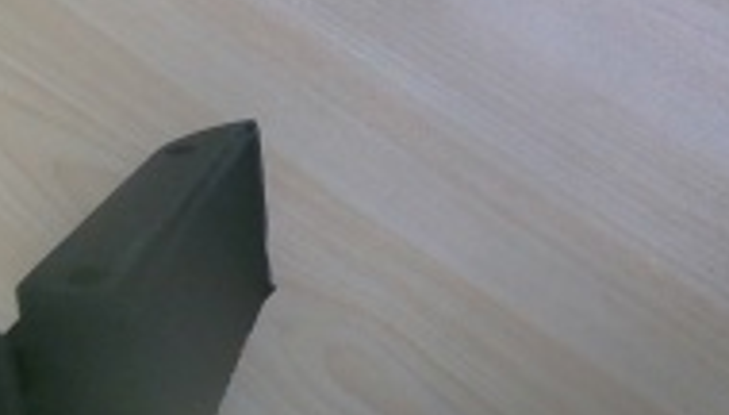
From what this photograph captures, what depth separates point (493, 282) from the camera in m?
0.210

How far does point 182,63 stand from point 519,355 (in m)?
0.122

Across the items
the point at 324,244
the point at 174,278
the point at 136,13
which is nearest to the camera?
the point at 174,278

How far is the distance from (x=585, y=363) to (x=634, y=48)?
79 mm

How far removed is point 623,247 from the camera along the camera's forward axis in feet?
0.657

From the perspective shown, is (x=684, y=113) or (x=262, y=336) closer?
(x=684, y=113)

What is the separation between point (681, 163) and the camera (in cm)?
19.7

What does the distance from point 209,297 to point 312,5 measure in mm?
157

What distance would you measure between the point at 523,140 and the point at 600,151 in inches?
0.77

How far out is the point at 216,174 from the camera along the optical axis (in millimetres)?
88

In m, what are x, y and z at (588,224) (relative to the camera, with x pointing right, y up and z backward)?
(0.056, -0.004, -0.203)

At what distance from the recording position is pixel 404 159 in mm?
219

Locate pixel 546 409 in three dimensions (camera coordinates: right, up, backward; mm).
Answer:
(45, -49, -204)

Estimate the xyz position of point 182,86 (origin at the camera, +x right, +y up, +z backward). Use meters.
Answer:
(-0.050, 0.034, -0.239)

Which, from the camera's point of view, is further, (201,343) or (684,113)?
(684,113)

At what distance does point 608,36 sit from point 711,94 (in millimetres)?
30

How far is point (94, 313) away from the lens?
69 millimetres

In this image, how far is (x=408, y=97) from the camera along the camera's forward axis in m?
0.219

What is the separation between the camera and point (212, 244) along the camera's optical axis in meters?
0.086

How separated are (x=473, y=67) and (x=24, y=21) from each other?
0.136 m

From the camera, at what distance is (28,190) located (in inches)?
9.89

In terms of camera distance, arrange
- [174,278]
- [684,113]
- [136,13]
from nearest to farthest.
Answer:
[174,278] < [684,113] < [136,13]

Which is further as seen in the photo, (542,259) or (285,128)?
(285,128)
